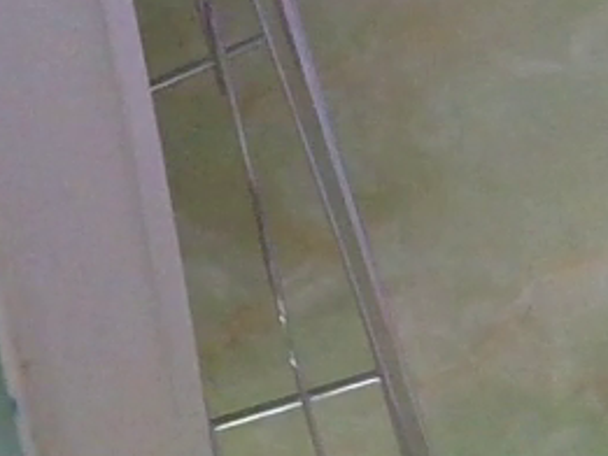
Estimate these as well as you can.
what depth is pixel [546, 112] at
[centimetres]
=> 27.2 cm
How much distance separates the camera from pixel [243, 26]? [centimetres]
=> 31.0 cm
What's the distance to pixel [406, 31] from the camera position? [centimetres]
=> 29.0 cm
